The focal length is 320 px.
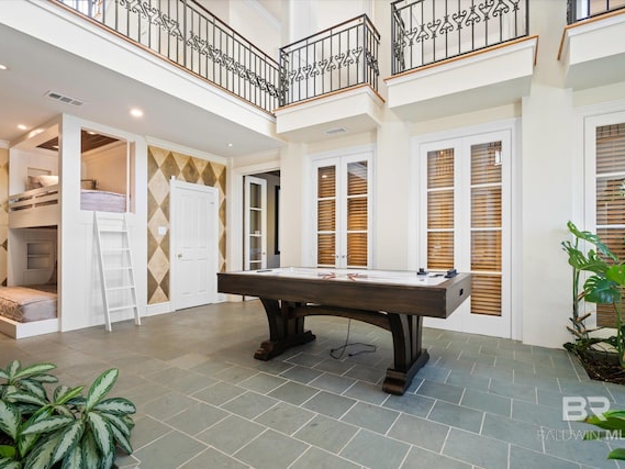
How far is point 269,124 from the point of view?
5.12m

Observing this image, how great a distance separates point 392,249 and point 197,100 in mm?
3175

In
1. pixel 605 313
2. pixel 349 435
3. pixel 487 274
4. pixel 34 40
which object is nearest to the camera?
pixel 349 435

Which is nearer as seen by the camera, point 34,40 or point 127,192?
point 34,40

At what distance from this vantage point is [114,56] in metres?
3.18

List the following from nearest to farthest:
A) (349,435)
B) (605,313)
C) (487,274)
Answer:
(349,435), (605,313), (487,274)

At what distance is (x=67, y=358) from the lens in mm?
3301

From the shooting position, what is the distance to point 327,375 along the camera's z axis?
284 centimetres

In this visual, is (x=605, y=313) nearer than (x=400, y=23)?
Yes

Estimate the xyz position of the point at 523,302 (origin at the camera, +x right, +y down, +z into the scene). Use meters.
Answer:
(2.41, 0.78, 3.62)

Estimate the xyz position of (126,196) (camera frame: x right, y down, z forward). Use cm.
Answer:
(-288, -60, 509)

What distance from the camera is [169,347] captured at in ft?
11.9

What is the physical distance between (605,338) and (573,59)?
2685 mm

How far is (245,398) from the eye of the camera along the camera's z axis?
243 centimetres

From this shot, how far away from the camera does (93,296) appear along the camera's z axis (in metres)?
4.64

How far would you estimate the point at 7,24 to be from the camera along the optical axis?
2.54 metres

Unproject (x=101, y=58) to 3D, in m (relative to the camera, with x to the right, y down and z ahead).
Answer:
(-1.97, -1.65, 3.08)

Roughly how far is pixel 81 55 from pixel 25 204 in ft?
10.7

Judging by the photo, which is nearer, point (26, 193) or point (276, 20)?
point (26, 193)

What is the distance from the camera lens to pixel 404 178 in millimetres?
4397

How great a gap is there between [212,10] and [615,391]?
7.72 metres

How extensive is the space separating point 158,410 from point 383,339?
8.09 feet

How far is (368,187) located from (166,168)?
11.2 feet
